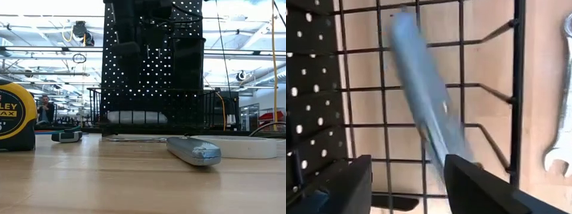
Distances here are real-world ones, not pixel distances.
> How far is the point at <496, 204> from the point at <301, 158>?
14.2 centimetres
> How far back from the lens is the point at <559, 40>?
20.7 centimetres
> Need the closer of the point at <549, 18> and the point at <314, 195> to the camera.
the point at <314, 195>
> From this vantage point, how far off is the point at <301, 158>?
16.5 centimetres
